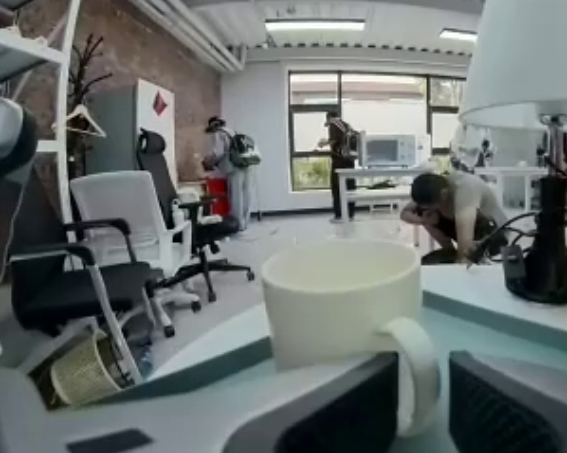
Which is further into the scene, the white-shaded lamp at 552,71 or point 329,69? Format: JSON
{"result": "point 329,69"}
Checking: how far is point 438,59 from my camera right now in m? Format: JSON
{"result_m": 4.06}
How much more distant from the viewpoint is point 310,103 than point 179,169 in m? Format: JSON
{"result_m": 0.99}
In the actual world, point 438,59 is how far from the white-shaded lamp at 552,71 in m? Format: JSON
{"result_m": 5.41}
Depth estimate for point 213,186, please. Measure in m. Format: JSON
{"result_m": 3.95}
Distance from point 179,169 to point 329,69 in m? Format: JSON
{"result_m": 2.92}
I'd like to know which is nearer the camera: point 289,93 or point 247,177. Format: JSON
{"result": "point 247,177"}
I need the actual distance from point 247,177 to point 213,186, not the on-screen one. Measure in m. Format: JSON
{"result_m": 0.46}
